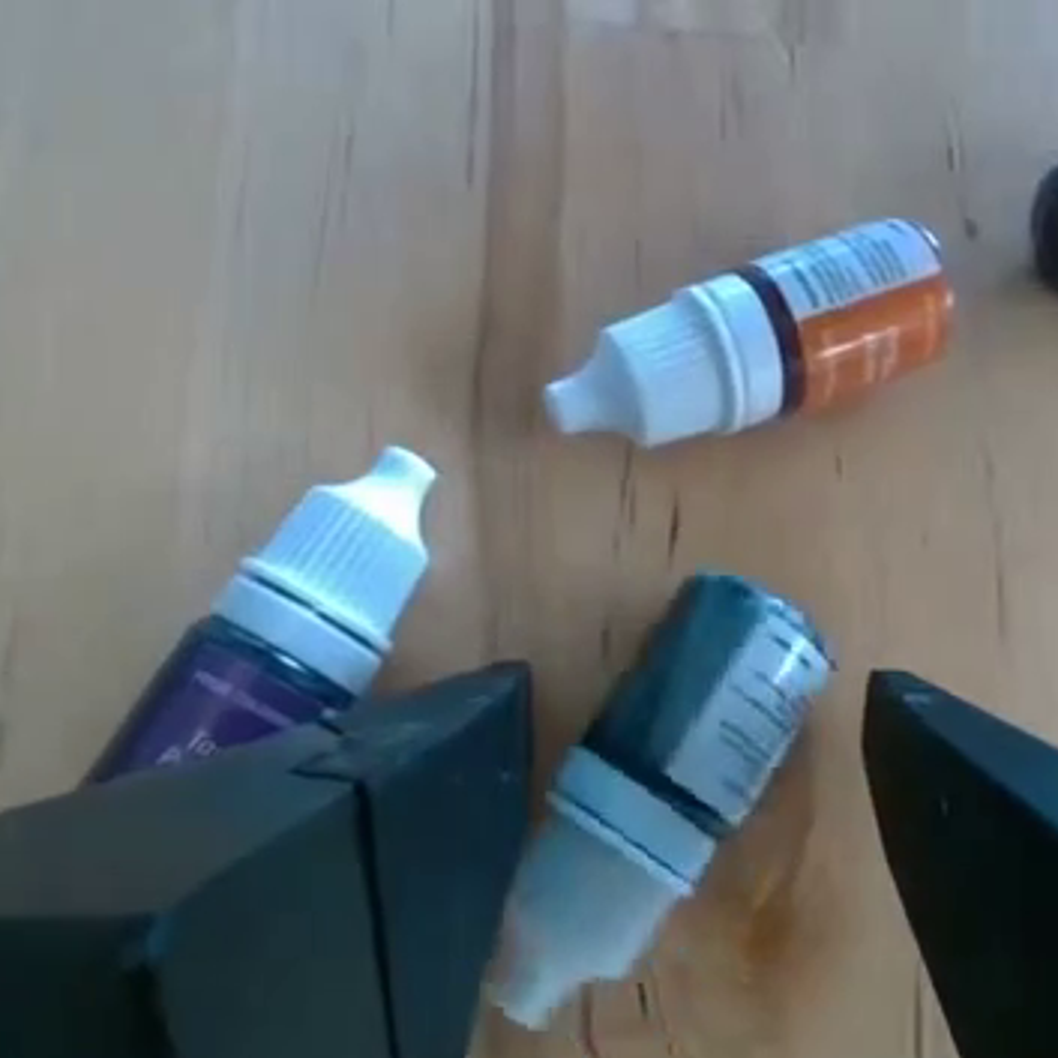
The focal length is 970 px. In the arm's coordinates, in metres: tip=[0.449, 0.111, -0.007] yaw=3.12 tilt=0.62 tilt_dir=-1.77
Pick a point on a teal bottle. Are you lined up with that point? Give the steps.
Teal bottle: pixel (687, 735)
Where the gripper would land, going straight down: (711, 707)
Gap right in the image ≈ -0.006 m
Gap up in the image ≈ -0.003 m
Image right, in the arm's axes = (cos(yaw), sin(yaw)) = (cos(3.12), sin(3.12)) = (-1.000, 0.022)
Image up, in the arm's axes = (-sin(yaw), cos(yaw)) = (-0.022, -1.000)
Move = gap right * image right + gap up * image up = -0.006 * (-1.000, 0.022) + (-0.003) * (-0.022, -1.000) = (0.006, 0.003) m
Goal = tip + move = (0.449, 0.111) + (0.006, 0.003) = (0.455, 0.114) m
Length of the move = sqrt(0.006^2 + 0.003^2) = 0.007 m
Lined up (within 0.02 m)? 0.007 < 0.02, so yes
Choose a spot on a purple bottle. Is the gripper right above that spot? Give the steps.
Purple bottle: pixel (256, 648)
Where the gripper would land, going straight down: (711, 707)
Gap right in the image ≈ -0.045 m
Gap up in the image ≈ 0.003 m
Image right, in the arm's axes = (cos(yaw), sin(yaw)) = (cos(3.12), sin(3.12)) = (-1.000, 0.022)
Image up, in the arm's axes = (-sin(yaw), cos(yaw)) = (-0.022, -1.000)
Move = gap right * image right + gap up * image up = -0.045 * (-1.000, 0.022) + 0.003 * (-0.022, -1.000) = (0.045, -0.004) m
Goal = tip + move = (0.449, 0.111) + (0.045, -0.004) = (0.494, 0.107) m
Length of the move = sqrt(0.045^2 + (-0.004)^2) = 0.045 m
Lined up (within 0.02 m)? 0.045 >= 0.02, so no
